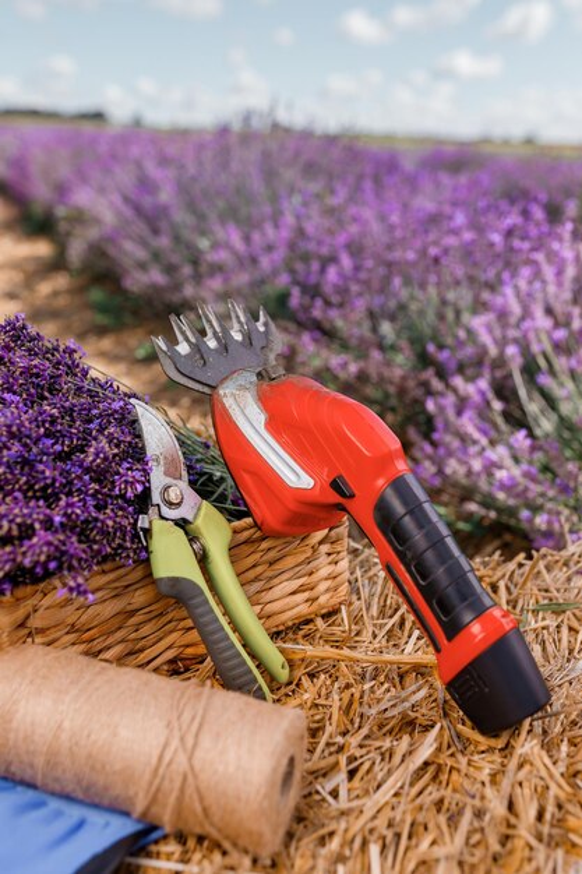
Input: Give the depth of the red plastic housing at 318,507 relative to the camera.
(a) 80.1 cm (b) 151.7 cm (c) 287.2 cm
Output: (a) 80.1 cm
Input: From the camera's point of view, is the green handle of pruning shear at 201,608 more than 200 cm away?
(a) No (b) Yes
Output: (a) No
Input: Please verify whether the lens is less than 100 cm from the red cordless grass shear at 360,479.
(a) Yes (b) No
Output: (a) Yes
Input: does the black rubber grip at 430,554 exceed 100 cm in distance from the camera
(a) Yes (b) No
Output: (b) No
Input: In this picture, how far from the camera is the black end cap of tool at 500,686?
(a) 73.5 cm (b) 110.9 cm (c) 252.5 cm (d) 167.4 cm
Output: (a) 73.5 cm
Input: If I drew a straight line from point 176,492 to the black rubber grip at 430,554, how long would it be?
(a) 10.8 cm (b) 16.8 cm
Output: (b) 16.8 cm
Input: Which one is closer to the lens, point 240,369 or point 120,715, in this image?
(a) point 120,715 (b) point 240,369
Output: (a) point 120,715
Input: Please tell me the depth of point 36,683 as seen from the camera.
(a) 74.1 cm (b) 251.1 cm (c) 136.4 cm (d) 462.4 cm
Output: (a) 74.1 cm
